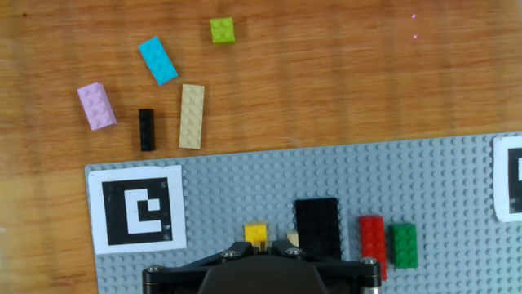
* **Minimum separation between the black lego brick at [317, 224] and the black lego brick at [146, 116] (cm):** 11.5
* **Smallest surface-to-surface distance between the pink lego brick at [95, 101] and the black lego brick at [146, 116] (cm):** 1.8
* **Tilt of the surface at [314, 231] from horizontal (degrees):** 2
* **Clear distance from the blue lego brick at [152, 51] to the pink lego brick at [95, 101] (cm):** 3.6
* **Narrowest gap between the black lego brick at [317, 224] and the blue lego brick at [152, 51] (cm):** 13.1
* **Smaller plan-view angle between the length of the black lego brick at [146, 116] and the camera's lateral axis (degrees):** 89
